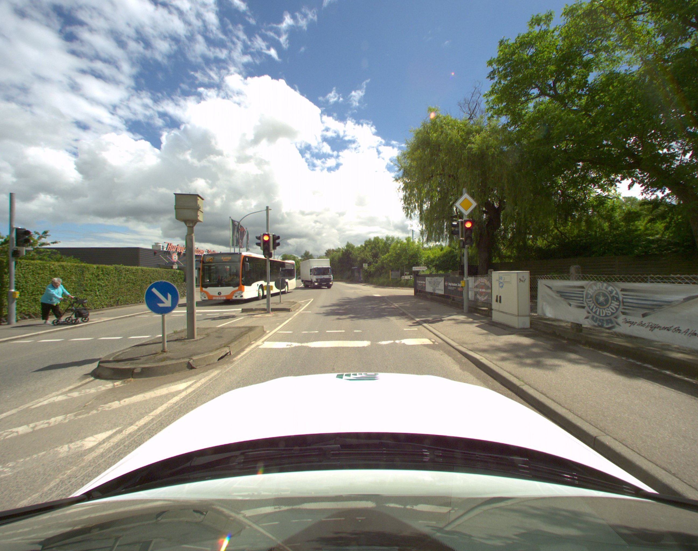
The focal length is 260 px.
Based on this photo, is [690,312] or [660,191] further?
[660,191]

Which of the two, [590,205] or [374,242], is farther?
[374,242]

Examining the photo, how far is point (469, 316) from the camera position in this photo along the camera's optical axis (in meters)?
8.10

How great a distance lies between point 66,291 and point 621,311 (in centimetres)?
1479

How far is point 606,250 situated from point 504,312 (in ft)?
42.6

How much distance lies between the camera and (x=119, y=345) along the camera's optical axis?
19.5 ft

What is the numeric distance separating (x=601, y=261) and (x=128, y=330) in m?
21.0

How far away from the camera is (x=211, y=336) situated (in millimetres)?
5754

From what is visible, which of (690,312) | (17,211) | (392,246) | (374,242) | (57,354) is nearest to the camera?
(690,312)

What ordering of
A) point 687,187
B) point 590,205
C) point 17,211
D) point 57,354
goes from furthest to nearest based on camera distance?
1. point 590,205
2. point 687,187
3. point 17,211
4. point 57,354

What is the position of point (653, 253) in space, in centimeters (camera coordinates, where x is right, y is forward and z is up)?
(1386, 1206, 93)

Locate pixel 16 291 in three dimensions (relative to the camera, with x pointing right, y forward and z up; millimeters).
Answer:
(-11012, 8530, -576)

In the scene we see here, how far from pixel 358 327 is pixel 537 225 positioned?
45.1ft

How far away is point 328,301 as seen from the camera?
1520cm

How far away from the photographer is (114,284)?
12592mm

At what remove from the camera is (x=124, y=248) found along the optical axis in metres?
24.8

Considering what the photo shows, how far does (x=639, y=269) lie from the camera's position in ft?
41.1

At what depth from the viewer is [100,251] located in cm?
2479

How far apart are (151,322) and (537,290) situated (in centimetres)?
1165

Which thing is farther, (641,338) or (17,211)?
(17,211)

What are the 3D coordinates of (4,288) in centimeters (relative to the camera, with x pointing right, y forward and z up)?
(-1130, 844, -45)

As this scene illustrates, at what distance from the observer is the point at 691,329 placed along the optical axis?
3.31m

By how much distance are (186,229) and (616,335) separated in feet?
28.6
